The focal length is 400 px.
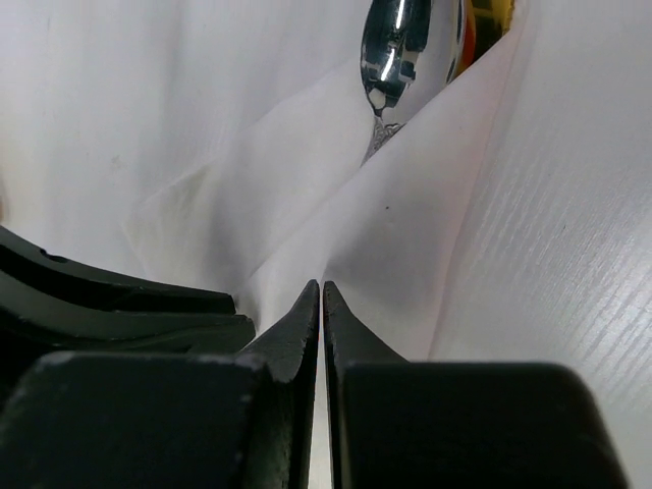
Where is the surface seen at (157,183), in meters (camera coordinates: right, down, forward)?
(-0.085, -0.030, 0.198)

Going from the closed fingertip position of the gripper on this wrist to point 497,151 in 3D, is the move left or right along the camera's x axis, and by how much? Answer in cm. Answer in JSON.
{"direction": "right", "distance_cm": 5.9}

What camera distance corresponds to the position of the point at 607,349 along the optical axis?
0.128m

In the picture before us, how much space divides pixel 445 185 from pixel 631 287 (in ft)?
0.212

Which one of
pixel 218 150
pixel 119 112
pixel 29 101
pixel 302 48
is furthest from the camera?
pixel 29 101

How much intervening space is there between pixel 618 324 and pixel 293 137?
0.131 metres

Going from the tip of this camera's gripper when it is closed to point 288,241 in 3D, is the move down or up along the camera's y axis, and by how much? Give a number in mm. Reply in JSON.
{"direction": "up", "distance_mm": 19}

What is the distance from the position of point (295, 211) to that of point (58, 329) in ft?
0.312

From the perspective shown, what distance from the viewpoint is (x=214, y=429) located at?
31 millimetres

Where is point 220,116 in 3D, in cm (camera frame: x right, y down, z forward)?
(-4.7, -5.6, 17.4)

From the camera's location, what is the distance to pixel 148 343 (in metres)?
0.127

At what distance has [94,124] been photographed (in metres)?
0.210

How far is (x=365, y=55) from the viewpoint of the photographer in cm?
13.6

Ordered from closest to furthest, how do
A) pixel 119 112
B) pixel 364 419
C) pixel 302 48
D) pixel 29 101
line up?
pixel 364 419 < pixel 302 48 < pixel 119 112 < pixel 29 101

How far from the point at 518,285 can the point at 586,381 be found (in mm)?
39

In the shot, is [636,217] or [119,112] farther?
[119,112]

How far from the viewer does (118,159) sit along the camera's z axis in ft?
0.679

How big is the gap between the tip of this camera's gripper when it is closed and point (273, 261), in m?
0.036

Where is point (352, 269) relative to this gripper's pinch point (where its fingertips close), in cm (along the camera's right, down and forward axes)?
(1.3, -0.8, 1.1)

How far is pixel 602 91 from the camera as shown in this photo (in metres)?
0.115

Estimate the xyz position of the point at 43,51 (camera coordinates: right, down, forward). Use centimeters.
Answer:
(-15.5, -10.5, 21.5)

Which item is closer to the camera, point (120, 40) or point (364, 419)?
point (364, 419)

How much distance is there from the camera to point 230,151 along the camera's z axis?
17.5cm

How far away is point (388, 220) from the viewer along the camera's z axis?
0.490 feet

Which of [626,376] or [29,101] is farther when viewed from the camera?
[29,101]

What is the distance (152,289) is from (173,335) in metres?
0.026
